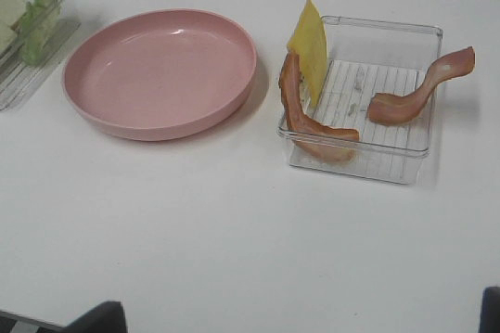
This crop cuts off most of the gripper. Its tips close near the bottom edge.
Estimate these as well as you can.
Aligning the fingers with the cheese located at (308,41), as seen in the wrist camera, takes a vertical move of 60 mm up.
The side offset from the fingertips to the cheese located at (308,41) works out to 19 mm to the right.
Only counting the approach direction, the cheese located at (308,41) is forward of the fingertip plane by 377 mm.
